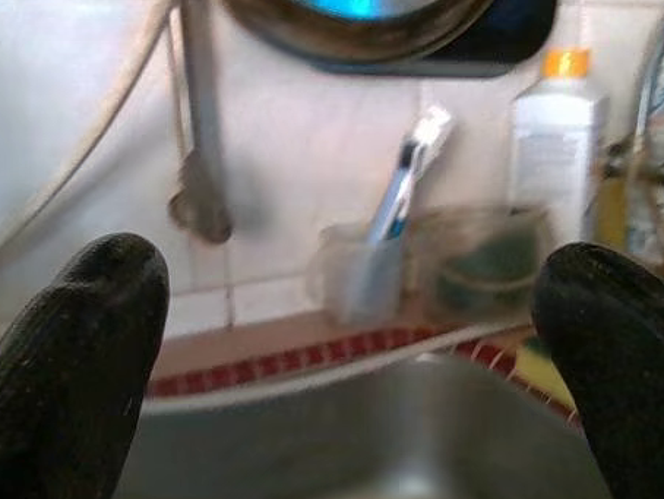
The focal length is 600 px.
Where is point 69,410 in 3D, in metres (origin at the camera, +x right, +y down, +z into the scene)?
(-0.029, 0.018, 0.064)

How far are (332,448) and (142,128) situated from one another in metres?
0.291

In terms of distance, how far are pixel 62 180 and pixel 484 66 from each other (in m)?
0.362

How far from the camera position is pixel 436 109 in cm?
45.3

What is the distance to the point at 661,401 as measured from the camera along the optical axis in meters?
0.074

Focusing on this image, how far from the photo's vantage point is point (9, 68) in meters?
0.389

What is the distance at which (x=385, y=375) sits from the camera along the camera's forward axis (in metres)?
0.472

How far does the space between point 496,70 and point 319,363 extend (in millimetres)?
307

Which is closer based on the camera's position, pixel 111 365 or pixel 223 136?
pixel 111 365

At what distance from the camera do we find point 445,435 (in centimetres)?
49.0

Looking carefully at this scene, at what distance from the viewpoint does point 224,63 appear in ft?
1.468

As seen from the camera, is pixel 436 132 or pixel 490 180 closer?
pixel 436 132

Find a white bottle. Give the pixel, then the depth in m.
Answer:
(559, 176), 0.513 m

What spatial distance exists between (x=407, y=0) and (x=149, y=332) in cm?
38.2

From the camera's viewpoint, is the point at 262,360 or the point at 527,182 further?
the point at 527,182

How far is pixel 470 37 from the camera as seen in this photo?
19.16 inches

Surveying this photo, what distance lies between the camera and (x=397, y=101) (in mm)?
521

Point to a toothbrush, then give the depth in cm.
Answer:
(395, 202), 46.6 cm

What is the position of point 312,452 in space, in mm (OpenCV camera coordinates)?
(-16, 159, 473)
